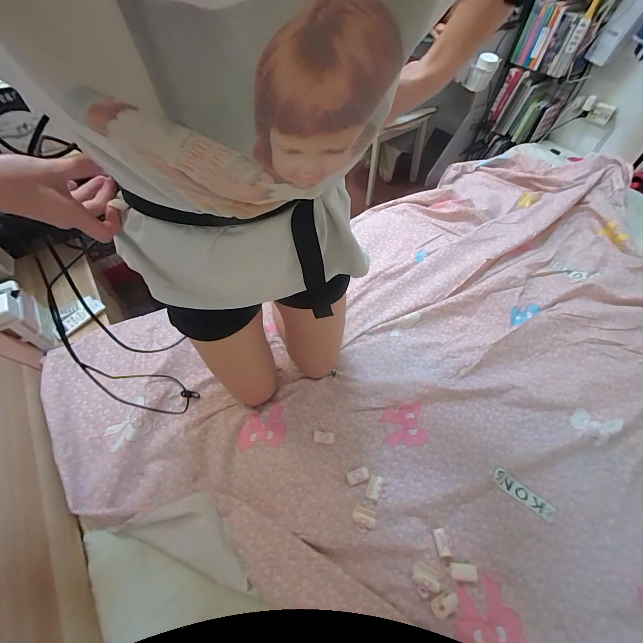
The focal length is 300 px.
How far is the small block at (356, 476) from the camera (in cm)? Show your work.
Opposite edges: (346, 480), (369, 472)
Real span ≈ 5.0 cm
Span in pixels = √((369 − 346)² + (480 − 472)²) = 24 px
Distance = focal length × real span / span in pixels = 300 × 5.0 / 24 = 62.5 cm
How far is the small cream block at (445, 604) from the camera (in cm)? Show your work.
Opposite edges: (443, 592), (443, 619)
Real span ≈ 4.7 cm
Span in pixels = 619 − 592 = 27 px
Distance = focal length × real span / span in pixels = 300 × 4.7 / 27 = 52.2 cm
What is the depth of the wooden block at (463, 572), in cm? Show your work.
Opposite edges: (449, 571), (477, 574)
Real span ≈ 5.3 cm
Span in pixels = √((477 − 449)² + (574 − 571)²) = 28 px
Distance = focal length × real span / span in pixels = 300 × 5.3 / 28 = 56.8 cm
